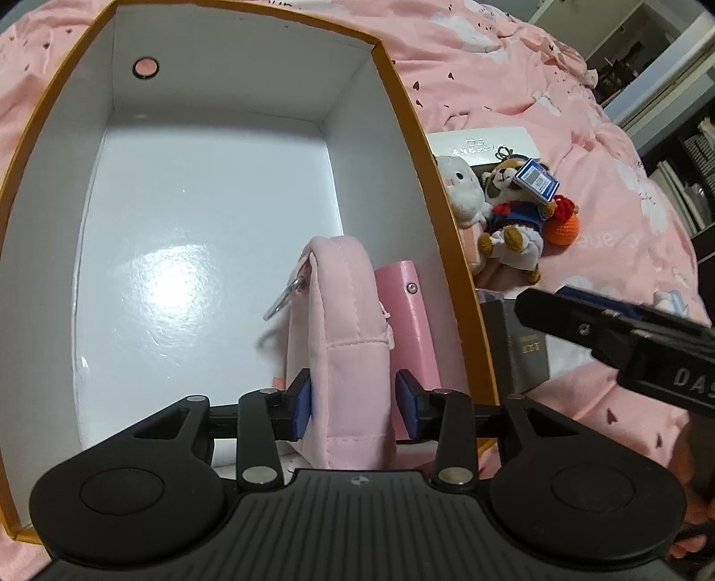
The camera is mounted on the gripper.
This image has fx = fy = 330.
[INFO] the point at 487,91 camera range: 44.6cm.
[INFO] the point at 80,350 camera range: 15.2cm.
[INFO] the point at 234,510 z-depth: 5.1cm.
